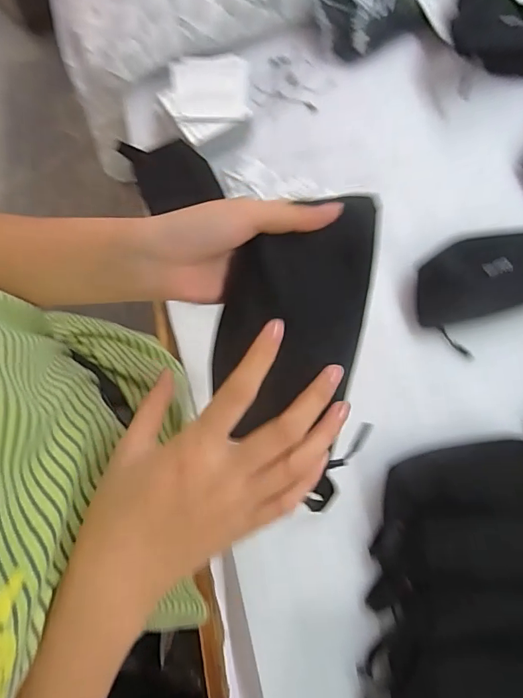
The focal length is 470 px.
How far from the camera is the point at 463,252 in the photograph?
560 mm

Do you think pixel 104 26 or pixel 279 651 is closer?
pixel 279 651

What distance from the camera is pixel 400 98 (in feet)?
2.10

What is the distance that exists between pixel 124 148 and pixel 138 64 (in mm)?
130

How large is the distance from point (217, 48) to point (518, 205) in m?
0.47

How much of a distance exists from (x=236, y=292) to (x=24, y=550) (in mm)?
204

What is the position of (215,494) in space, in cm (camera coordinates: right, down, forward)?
(-2.4, 7.5, 25.0)

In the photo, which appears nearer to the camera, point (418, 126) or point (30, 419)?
point (30, 419)

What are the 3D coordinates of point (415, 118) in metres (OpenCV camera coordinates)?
(0.209, -0.316, 0.627)

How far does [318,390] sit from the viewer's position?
0.26 metres

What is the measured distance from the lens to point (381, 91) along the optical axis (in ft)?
2.12

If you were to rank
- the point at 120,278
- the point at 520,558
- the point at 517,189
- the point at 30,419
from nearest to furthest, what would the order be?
the point at 30,419, the point at 120,278, the point at 520,558, the point at 517,189

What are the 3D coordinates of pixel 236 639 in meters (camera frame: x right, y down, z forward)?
(-0.027, 0.295, 0.496)

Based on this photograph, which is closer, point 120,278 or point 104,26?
point 120,278

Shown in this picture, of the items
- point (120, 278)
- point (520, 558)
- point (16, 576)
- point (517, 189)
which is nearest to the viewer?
point (16, 576)

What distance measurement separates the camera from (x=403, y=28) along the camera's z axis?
653 mm

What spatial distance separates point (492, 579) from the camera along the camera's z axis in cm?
45.6

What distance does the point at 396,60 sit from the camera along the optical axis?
0.66 metres

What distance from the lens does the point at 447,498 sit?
1.619ft

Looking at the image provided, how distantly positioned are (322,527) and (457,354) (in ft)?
0.82

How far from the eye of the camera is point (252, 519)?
26.0 cm

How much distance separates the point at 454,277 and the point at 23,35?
2325 millimetres

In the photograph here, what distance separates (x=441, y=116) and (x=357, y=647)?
641mm
